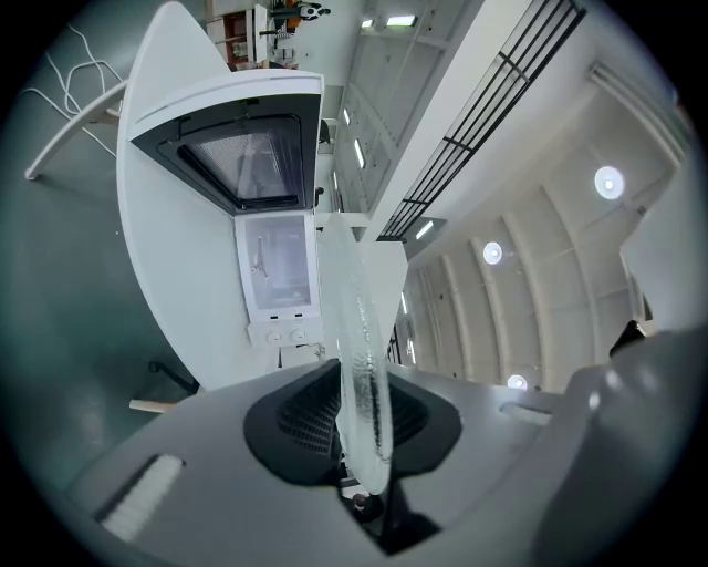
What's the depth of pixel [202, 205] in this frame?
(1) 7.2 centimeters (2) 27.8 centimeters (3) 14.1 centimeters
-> (2)
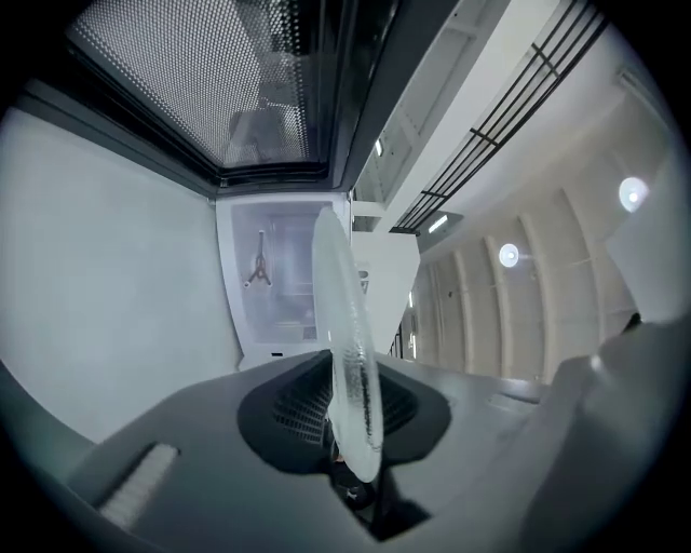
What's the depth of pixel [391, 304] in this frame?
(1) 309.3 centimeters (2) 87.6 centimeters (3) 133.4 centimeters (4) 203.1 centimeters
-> (1)
